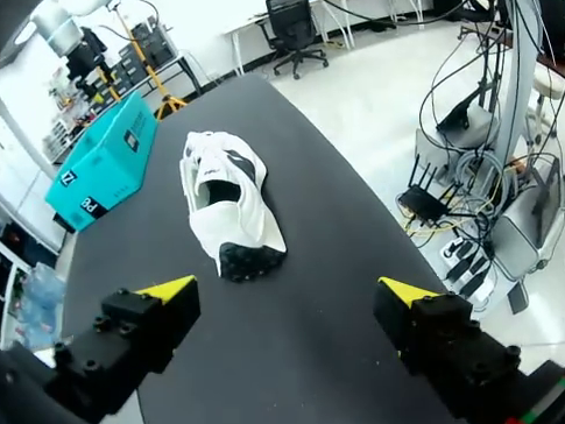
**distance the point at (309, 284) and the point at (338, 13)
Answer in metres. A rough figure will do. Tell me briefly.**
Around 3.7 m.

**Which object lies further away from the lens, the point at (437, 224) or the point at (405, 1)? Tell me briefly.**
The point at (405, 1), it's more distant.

**Can you measure the point at (418, 77) to the point at (405, 1), in metres? A rough figure will do. Tell me briefly.**
Around 2.5 m.

**whether the point at (220, 23) is farther from the viewer than the point at (163, 40)**
yes

**Can you estimate how far the point at (163, 40) is from the point at (437, 224), in metres? A rough figure will do. Tell me briefly.**
About 3.0 m, straight-line.

**How far does the point at (338, 13) lie from the point of view of this shot, in metres? A rough figure will do. Tell me briefly.**
That's 2.5 m.

**Determine whether the point at (418, 77) or the point at (309, 284) is closer to the camera. Tell me briefly.**
The point at (309, 284) is nearer the lens.

